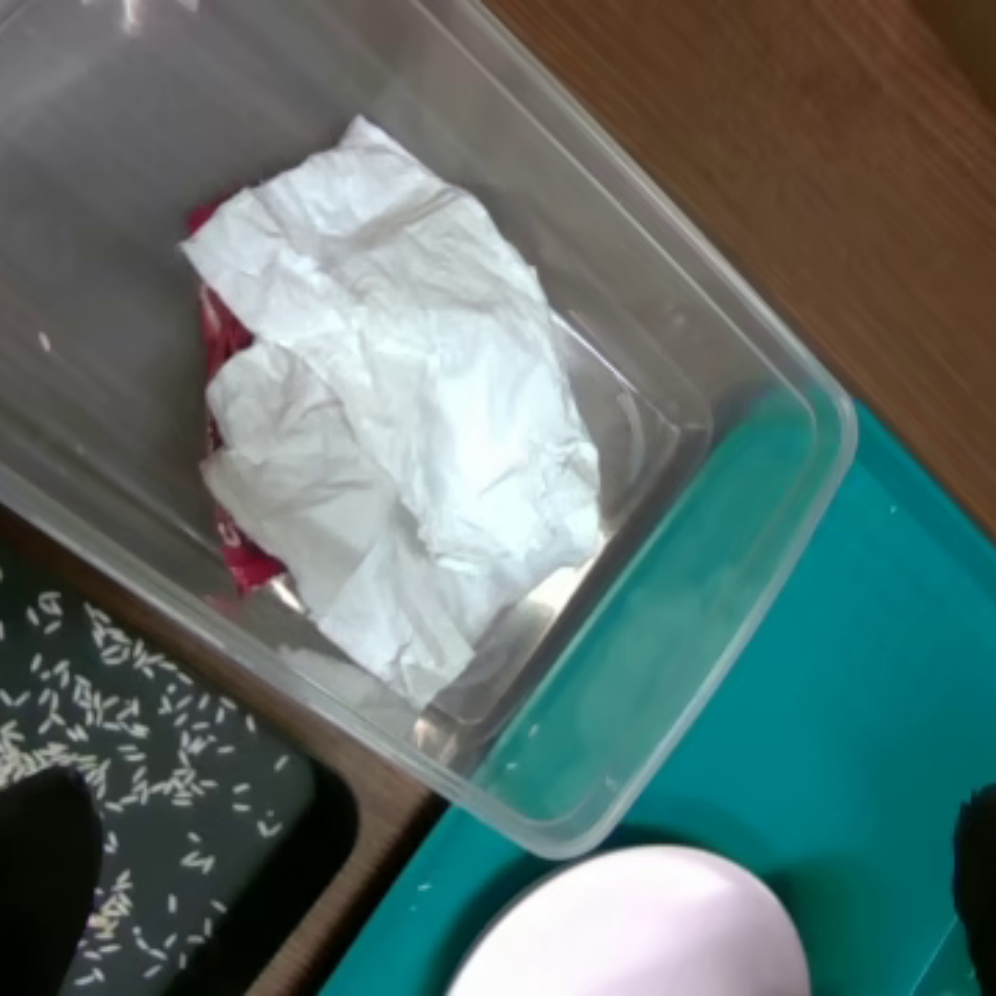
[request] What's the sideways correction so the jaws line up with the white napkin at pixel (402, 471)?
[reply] 4.4cm left or so.
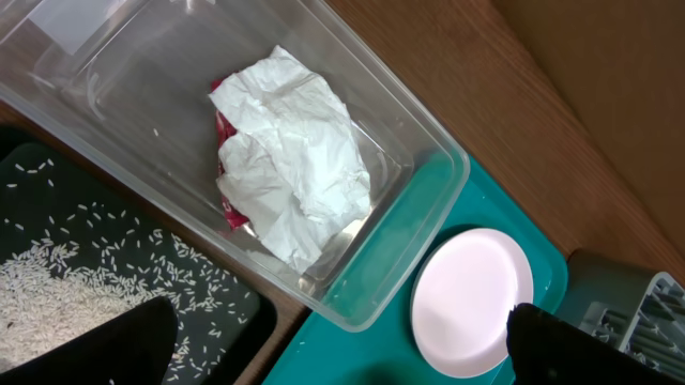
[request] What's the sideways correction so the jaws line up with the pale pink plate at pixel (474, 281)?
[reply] 16.7cm right or so.
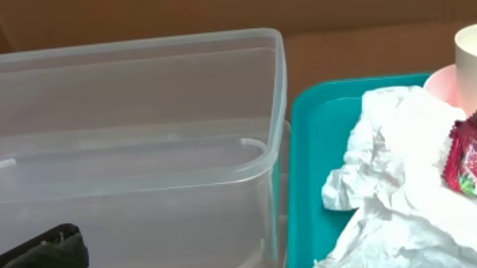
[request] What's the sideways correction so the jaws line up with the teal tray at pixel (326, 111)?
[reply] 2.7cm right or so.
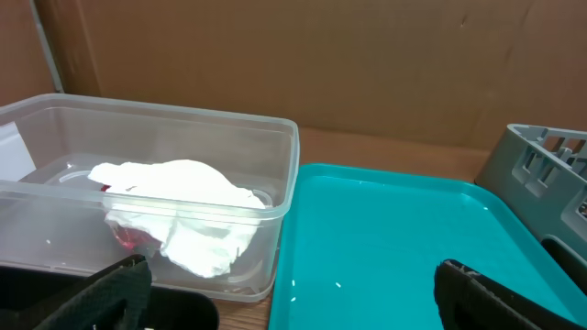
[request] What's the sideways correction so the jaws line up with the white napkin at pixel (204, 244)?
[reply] 8.1cm left or so.
